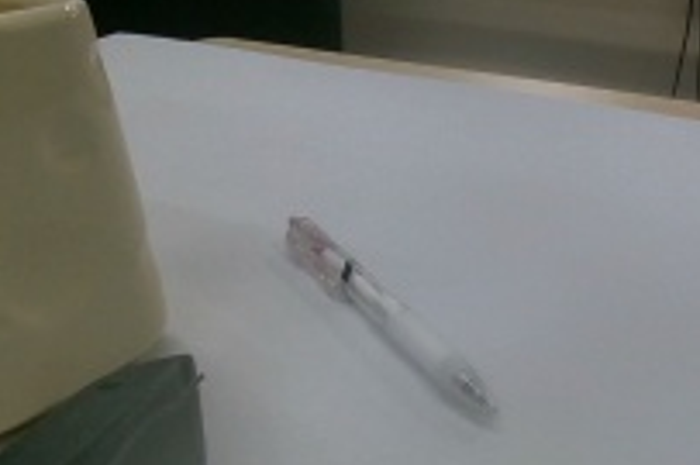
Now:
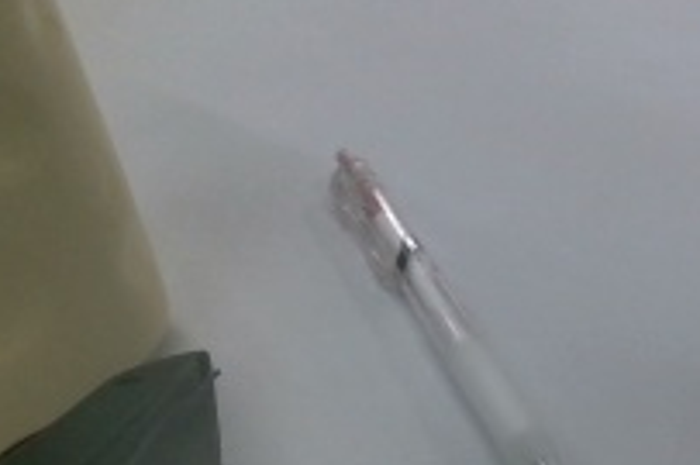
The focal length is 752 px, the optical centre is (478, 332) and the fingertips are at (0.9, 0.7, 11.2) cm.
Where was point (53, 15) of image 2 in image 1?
[105, 78]
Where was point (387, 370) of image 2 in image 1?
[341, 345]
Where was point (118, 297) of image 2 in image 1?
[133, 290]
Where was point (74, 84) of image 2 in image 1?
[115, 121]
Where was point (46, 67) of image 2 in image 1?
[100, 105]
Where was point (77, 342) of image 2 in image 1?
[101, 323]
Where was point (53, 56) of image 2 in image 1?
[104, 99]
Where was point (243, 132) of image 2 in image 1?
[211, 217]
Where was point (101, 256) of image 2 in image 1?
[124, 253]
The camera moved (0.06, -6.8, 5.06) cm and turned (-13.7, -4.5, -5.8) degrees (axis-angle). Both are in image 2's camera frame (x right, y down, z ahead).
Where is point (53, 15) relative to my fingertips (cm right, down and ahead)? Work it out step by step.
Match in image 1: (105, 78)
Lens distortion: small
Corrected for the turn = (105, 78) rotated by (13.7, 4.5, 5.8) degrees = (174, -169)
Parallax in y = -169 − 15 = -184 px
Pixels from centre = -169 − 332 = -501 px
Depth = (focal length × move down − pixels from centre × move ahead) / parallax = (752 × (-6.8) − (-501) × 5.06) / (-184) = (-5113.6 − (-2535.06)) / (-184) = -2578.54 / (-184) = 14.0 cm
Right of the camera = (x − centre x) × depth / focal length = (53 − 478) × 14.0 / 752 = -7.9 cm
Down from the camera = (y − centre y) × depth / focal length = (15 − 332) × 14.0 / 752 = -5.9 cm
Offset = (right, down, depth) − fingertips = (-7.9, -5.9, 14.0) − (0.9, 0.7, 11.2) = (-8.8, -6.6, 2.8) cm
Is that point where the fingertips would close? no
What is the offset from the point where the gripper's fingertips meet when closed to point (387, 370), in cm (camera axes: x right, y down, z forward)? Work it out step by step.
Match in image 1: (341, 345)
Lens distortion: small
Corrected for the turn = (341, 345) rotated by (13.7, 4.5, 5.8) degrees = (407, 152)
Parallax in y = 152 − 370 = -218 px
Pixels from centre = 152 − 332 = -180 px
Depth = (focal length × move down − pixels from centre × move ahead) / parallax = (752 × (-6.8) − (-180) × 5.06) / (-218) = (-5113.6 − (-910.8)) / (-218) = -4202.8 / (-218) = 19.3 cm
Right of the camera = (x − centre x) × depth / focal length = (387 − 478) × 19.3 / 752 = -2.3 cm
Down from the camera = (y − centre y) × depth / focal length = (370 − 332) × 19.3 / 752 = 1.0 cm
Offset = (right, down, depth) − fingertips = (-2.3, 1.0, 19.3) − (0.9, 0.7, 11.2) = (-3.2, 0.3, 8.1) cm
Is that point where the fingertips would close? no
